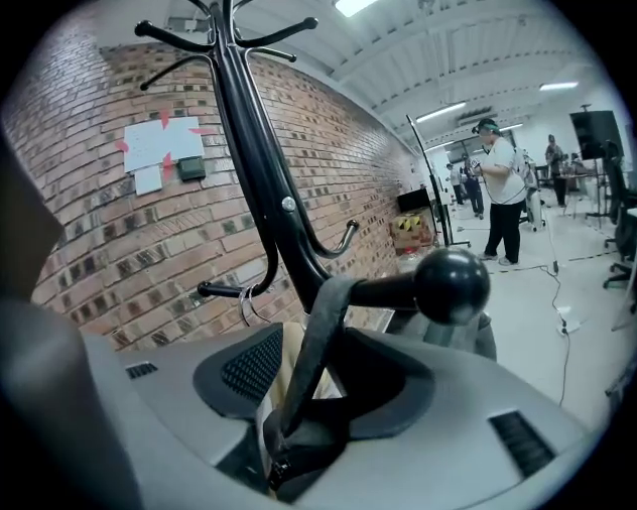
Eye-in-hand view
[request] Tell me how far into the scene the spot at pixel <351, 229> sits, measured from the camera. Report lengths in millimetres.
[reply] 235mm.
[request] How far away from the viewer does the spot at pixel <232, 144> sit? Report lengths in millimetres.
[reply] 125mm.
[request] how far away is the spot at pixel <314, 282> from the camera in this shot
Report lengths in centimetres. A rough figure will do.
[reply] 15cm.
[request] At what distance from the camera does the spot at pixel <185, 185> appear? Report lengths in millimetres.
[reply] 380mm.
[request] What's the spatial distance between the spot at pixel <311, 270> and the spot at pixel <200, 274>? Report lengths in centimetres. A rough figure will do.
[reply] 46cm.
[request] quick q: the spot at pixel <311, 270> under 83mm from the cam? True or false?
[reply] False.
